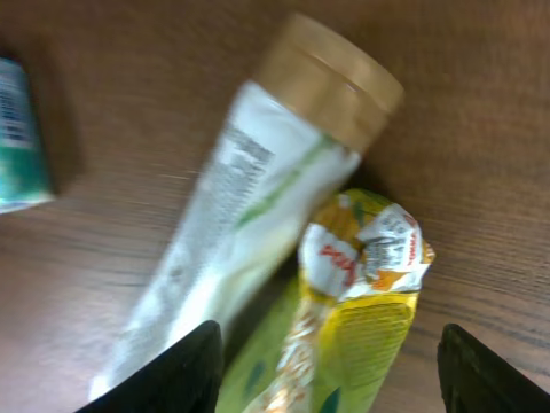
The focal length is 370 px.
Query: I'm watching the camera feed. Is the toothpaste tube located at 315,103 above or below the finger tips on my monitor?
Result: above
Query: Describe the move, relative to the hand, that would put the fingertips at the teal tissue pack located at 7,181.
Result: left by 15.7 cm; up by 0.7 cm; forward by 9.4 cm
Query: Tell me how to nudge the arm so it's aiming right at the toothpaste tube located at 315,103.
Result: left by 0.4 cm; up by 5.2 cm
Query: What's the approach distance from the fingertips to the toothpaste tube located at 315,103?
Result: 4.3 cm
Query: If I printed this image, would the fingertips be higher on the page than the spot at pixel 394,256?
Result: no
